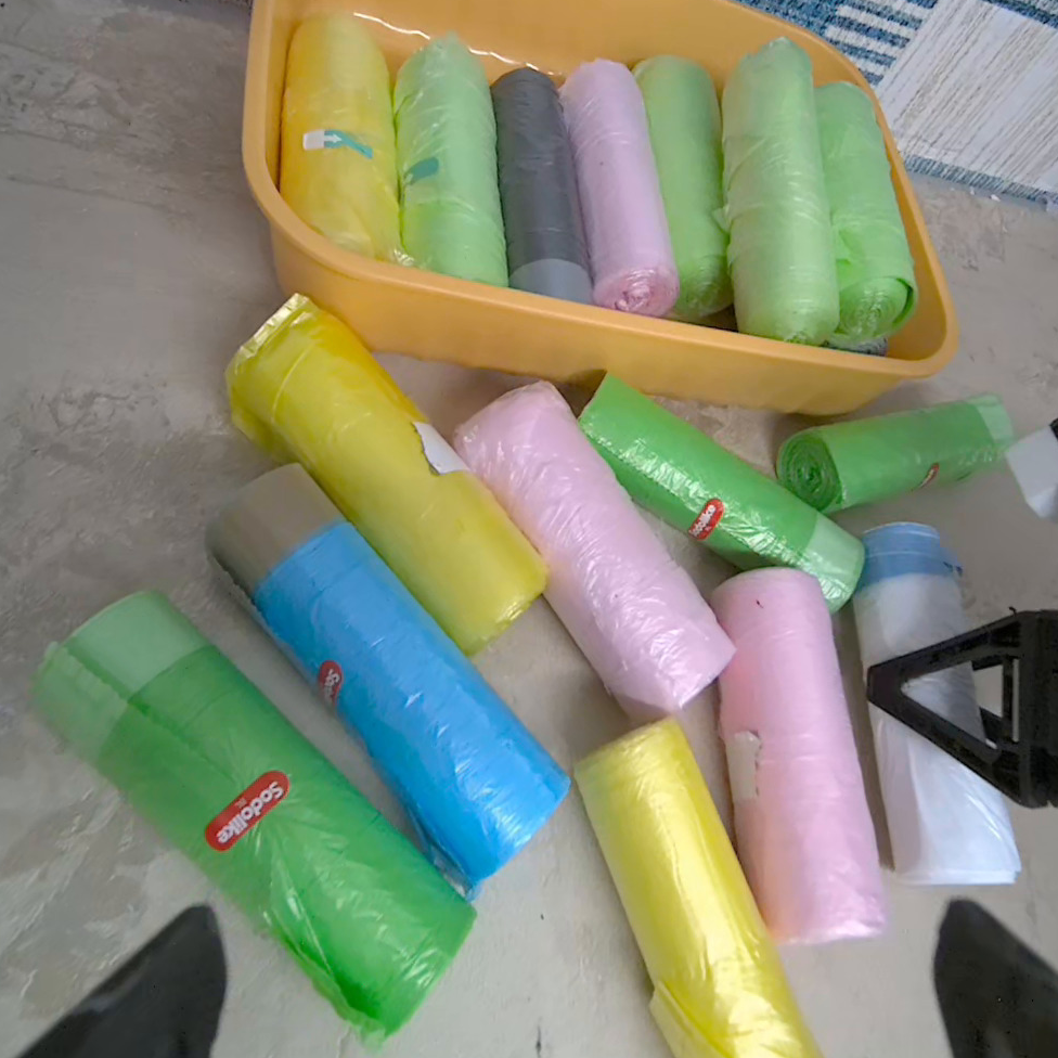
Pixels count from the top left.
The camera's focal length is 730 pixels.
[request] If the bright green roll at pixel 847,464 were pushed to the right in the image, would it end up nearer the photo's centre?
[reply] no
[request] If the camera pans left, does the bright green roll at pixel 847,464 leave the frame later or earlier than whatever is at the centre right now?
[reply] earlier
